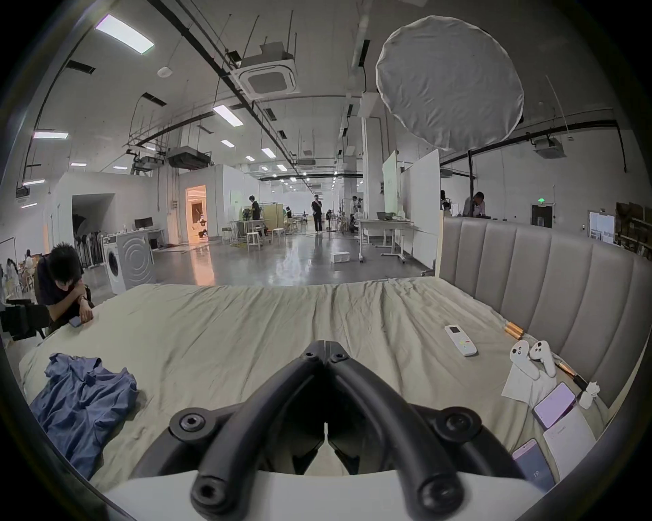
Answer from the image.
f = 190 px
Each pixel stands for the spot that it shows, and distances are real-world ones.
measured distance point (282, 252) to point (402, 244): 2.63 m
point (294, 164) depth from viewpoint: 7.13 m
more distant of point (194, 275) / point (384, 154): Point (384, 154)
farther target (point (255, 132), point (282, 252)): Point (255, 132)
